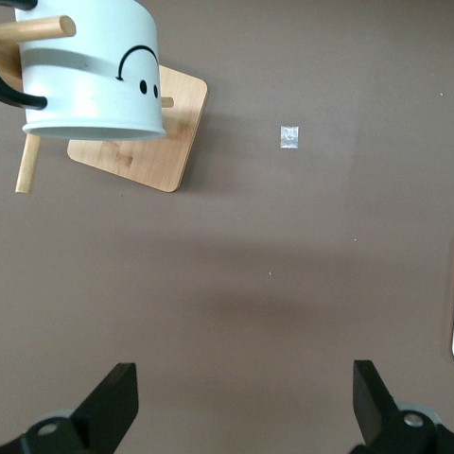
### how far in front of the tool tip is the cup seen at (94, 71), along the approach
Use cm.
7.4

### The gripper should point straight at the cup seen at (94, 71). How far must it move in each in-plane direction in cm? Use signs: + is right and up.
[-9.9, 15.5]

